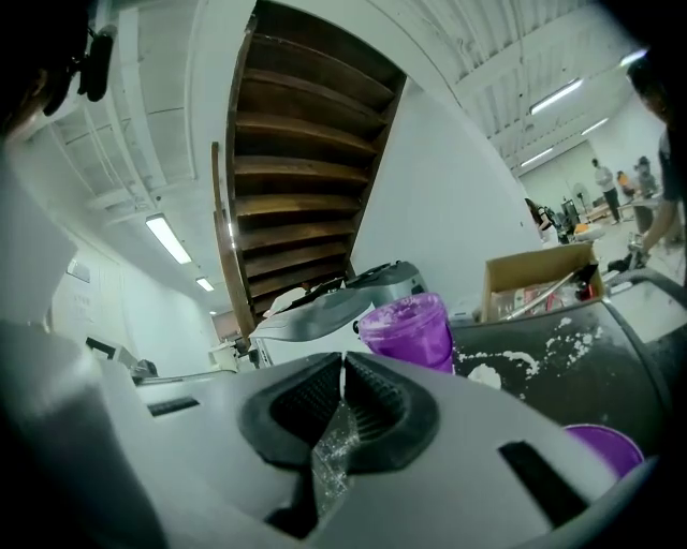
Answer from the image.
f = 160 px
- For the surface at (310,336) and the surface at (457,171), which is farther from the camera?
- Looking at the surface at (310,336) and the surface at (457,171), the one further back is the surface at (457,171).
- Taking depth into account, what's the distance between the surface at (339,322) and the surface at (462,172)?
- As the crow flies, the surface at (339,322) to the surface at (462,172) is 1301mm.
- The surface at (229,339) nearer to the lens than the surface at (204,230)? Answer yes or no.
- no
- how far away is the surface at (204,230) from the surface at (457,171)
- Straight-line distance, the surface at (457,171) to the surface at (204,230): 3095mm.
